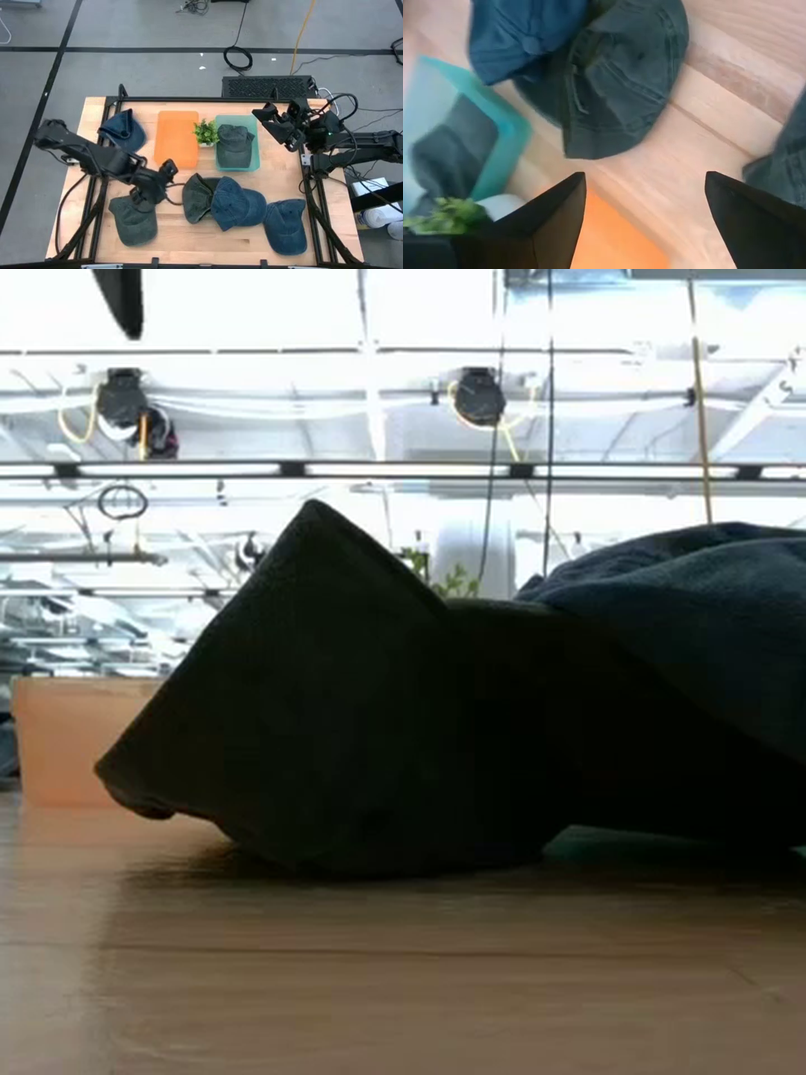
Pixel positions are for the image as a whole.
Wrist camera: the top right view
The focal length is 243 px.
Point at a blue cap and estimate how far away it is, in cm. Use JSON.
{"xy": [522, 30], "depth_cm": 23.2}
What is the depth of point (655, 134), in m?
0.289
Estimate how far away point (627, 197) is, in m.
0.311
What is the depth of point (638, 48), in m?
0.269
